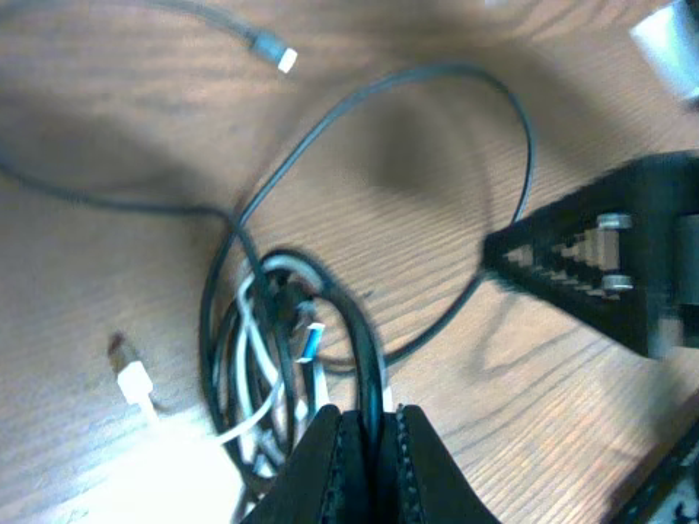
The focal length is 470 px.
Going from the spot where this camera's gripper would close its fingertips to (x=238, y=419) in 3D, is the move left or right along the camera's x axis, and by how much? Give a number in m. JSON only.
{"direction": "left", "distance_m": 0.063}

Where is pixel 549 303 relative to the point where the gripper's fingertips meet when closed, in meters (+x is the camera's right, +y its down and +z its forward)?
(0.074, -0.018, 0.084)

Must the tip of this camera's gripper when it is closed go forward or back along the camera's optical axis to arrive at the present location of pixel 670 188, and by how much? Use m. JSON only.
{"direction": "forward", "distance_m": 0.043}

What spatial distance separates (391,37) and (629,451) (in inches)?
15.32

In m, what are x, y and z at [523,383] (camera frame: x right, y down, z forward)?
(0.131, 0.091, 0.348)

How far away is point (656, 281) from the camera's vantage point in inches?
5.47

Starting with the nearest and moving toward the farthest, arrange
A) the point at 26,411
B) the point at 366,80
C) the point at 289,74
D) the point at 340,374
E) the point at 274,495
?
the point at 274,495 < the point at 26,411 < the point at 340,374 < the point at 289,74 < the point at 366,80

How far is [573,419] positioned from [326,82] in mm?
315

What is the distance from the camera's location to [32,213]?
9.26 inches

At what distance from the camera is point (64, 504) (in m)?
0.22

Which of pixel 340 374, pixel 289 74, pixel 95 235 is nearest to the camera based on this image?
pixel 95 235

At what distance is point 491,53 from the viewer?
40.2cm

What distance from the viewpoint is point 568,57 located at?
451 millimetres

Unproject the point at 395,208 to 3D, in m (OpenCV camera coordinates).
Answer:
(0.032, -0.037, 0.328)

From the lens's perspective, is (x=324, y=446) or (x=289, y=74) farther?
(x=289, y=74)

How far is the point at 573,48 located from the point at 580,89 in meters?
0.04

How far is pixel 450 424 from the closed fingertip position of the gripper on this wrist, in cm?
24.1

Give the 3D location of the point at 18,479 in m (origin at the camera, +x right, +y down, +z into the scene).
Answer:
(-0.146, 0.096, 0.213)

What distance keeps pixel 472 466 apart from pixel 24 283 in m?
0.28

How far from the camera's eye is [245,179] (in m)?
0.28

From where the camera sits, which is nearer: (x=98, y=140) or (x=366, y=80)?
(x=98, y=140)

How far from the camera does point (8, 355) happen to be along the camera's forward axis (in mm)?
220

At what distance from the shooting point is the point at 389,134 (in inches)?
13.32

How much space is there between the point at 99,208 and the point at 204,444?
13.3 centimetres

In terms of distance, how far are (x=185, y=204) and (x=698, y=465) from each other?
0.44 meters

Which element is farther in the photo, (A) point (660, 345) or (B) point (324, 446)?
(A) point (660, 345)

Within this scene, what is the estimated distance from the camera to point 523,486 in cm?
33.0
